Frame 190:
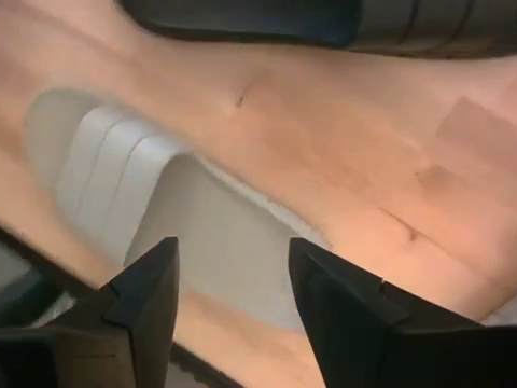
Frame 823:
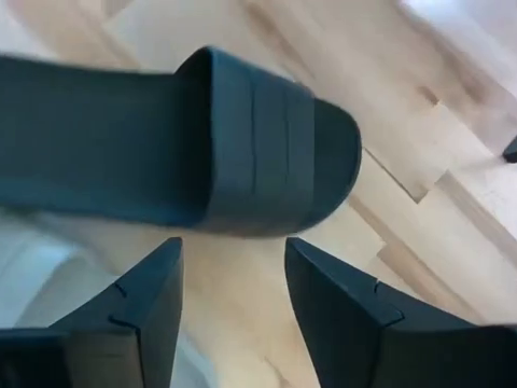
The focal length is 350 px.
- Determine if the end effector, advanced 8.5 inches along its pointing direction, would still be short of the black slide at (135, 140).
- No.
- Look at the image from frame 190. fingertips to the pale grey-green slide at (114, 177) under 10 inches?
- Yes.
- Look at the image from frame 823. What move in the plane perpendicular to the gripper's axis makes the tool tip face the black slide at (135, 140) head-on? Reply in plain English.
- 2.2 inches left and 0.5 inches up in the gripper's own frame.
